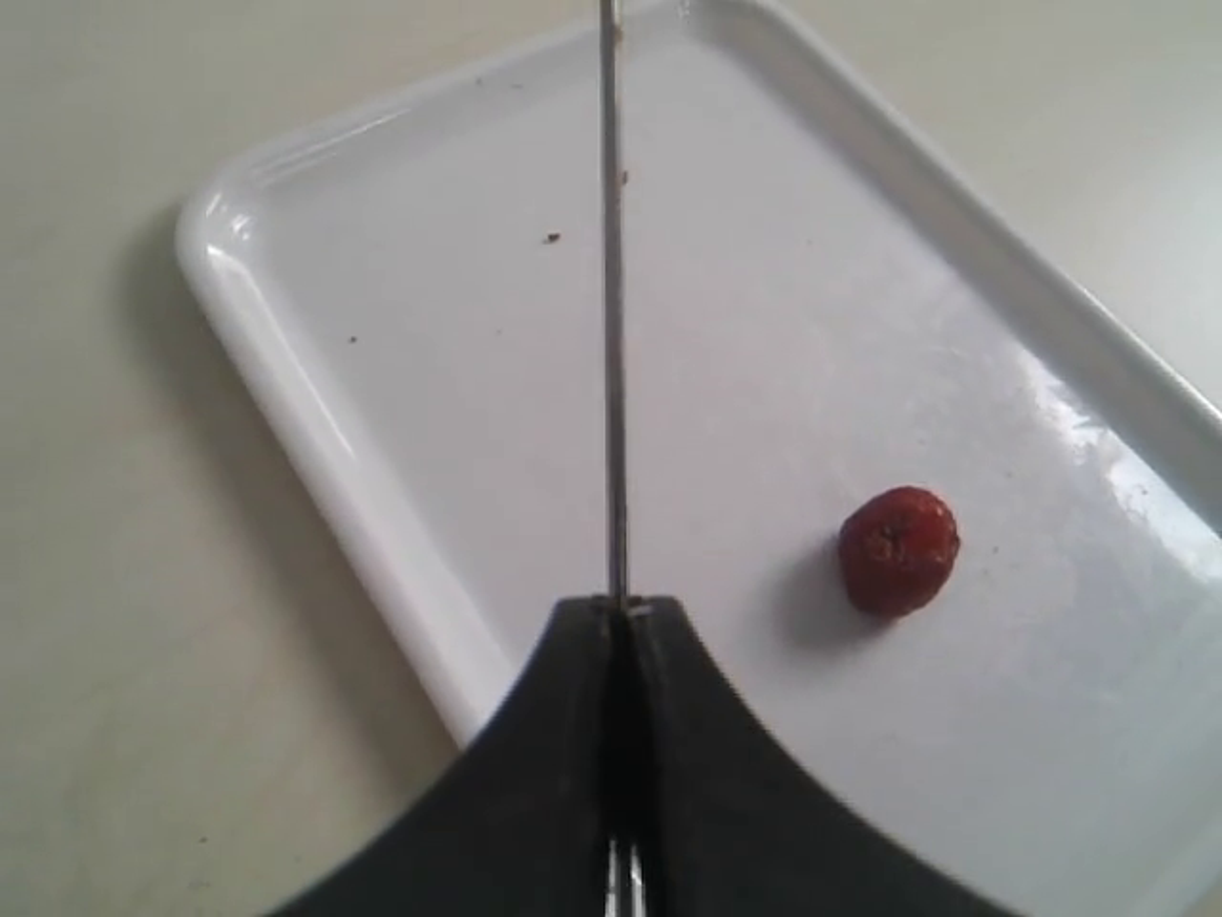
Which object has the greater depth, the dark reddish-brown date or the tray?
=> The tray.
